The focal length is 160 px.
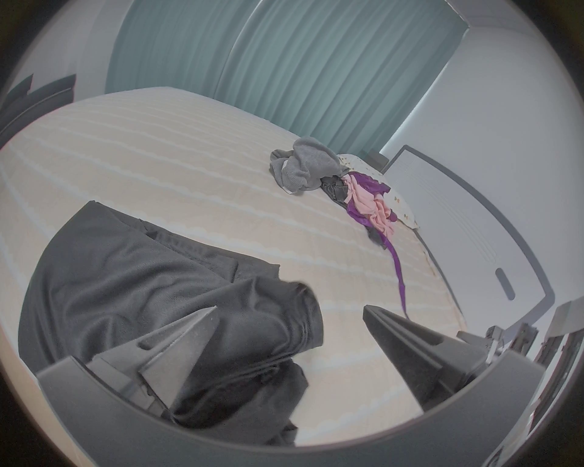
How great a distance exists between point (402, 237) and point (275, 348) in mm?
731

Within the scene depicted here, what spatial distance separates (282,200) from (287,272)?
17.0 centimetres

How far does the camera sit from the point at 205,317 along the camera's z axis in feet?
0.262

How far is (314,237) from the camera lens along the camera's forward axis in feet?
0.987

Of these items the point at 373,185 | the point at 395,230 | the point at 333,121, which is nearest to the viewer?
the point at 373,185

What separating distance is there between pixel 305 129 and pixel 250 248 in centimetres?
150.5

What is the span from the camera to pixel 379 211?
1.553ft

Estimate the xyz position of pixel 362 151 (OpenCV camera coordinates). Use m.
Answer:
(0.748, -0.860, 1.456)

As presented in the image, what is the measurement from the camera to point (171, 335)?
0.177 ft

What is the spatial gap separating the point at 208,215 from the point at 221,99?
5.146ft

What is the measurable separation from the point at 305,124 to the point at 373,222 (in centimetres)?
127.6

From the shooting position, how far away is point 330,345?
169 millimetres

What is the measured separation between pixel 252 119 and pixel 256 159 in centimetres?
66.5

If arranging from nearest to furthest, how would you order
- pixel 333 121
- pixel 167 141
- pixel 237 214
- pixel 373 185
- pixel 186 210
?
pixel 186 210, pixel 237 214, pixel 167 141, pixel 373 185, pixel 333 121

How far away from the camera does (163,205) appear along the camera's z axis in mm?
181

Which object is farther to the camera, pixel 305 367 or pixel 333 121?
pixel 333 121

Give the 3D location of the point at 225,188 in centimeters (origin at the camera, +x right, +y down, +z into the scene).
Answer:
(-12.0, -8.2, 26.8)

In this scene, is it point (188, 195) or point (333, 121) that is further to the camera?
point (333, 121)

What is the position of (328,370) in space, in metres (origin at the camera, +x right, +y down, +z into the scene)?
(0.044, 0.160, 0.145)

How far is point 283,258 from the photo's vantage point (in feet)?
0.752

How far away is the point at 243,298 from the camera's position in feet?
0.490

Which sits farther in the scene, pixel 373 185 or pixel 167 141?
pixel 373 185

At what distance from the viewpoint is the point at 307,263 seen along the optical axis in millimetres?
246
